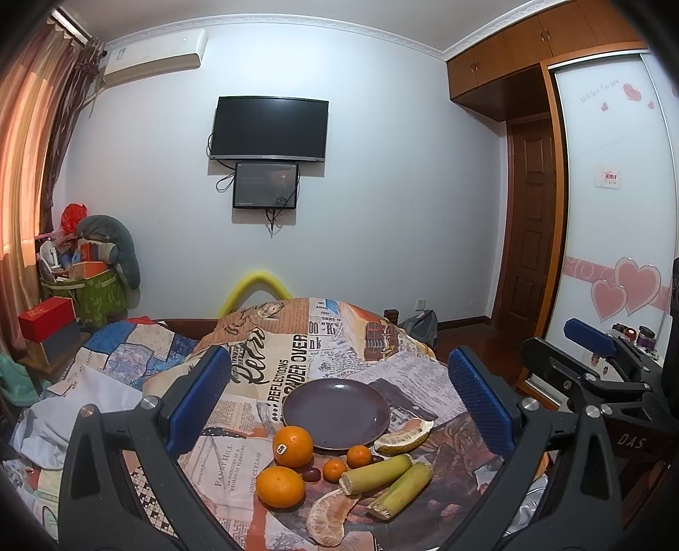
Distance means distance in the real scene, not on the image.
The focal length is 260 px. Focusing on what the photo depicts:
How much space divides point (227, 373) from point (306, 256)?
5.352 feet

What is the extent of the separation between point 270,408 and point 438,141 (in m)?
2.098

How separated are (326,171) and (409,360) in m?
1.360

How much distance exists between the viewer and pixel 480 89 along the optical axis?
1396 mm

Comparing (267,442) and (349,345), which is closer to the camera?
(267,442)

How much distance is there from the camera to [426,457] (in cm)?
32.1

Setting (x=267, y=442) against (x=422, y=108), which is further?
(x=422, y=108)

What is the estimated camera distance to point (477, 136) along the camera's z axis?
1.885 m

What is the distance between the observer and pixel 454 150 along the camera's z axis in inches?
72.81

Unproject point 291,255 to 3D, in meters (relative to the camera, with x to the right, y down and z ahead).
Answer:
(-0.318, -0.120, 1.691)

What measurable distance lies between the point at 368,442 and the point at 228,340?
57.1 centimetres

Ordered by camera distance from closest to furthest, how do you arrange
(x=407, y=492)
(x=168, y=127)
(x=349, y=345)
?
(x=407, y=492) < (x=349, y=345) < (x=168, y=127)

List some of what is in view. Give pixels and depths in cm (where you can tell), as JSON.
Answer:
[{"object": "pomelo wedge", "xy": [403, 436], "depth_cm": 35.5}, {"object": "newspaper-print cloth", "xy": [293, 364], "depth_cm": 63.9}, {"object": "peeled pomelo segment", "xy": [329, 517]}, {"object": "dark purple plate", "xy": [335, 413], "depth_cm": 43.4}]

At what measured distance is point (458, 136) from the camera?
1832mm

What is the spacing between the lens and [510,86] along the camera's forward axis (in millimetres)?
1193

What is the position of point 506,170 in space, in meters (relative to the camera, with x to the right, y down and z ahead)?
(1.569, -0.976, 1.958)

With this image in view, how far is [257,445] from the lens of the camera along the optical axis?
0.330 m

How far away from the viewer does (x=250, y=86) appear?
4.411ft
